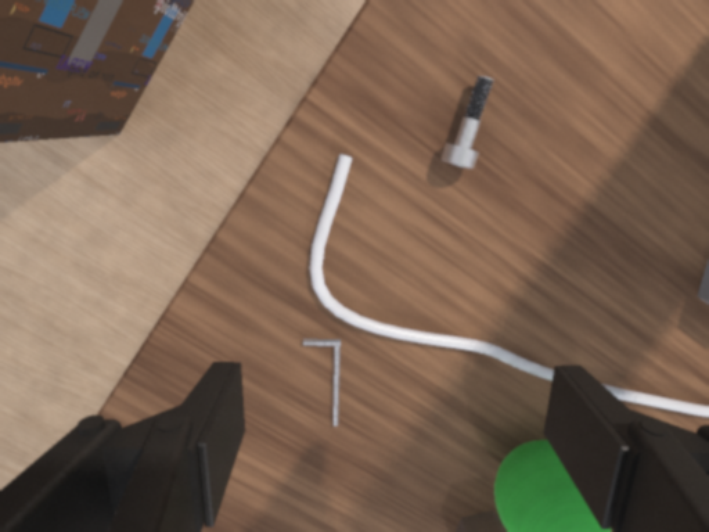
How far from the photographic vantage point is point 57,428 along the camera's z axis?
1.047 metres

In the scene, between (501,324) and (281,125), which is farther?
(281,125)

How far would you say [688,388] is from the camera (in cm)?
25.8

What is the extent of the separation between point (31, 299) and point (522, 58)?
41.83 inches

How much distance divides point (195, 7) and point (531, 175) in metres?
0.798

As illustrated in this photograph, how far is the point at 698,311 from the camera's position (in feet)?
0.802

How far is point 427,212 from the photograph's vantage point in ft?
0.734

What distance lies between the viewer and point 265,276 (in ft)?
0.756

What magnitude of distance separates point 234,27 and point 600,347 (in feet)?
2.654

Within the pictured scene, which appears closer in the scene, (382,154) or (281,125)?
(382,154)

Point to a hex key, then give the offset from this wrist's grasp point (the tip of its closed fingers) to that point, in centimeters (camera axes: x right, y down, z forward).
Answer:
(334, 376), offset (-2.1, 2.3, 12.4)

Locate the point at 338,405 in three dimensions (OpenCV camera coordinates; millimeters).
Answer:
(-9, 75, 251)

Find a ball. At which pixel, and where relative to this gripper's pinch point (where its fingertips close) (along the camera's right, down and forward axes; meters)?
[540, 493], offset (0.077, 0.073, 0.100)

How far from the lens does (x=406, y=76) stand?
205 mm

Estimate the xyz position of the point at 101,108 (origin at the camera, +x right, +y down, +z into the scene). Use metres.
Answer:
(-0.400, -0.249, 0.739)

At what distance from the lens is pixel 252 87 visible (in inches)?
33.44

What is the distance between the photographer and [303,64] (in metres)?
0.840

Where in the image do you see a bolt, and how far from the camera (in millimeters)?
(468, 126), 202 millimeters

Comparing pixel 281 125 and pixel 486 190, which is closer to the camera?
pixel 486 190

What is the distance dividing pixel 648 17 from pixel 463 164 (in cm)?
10.2
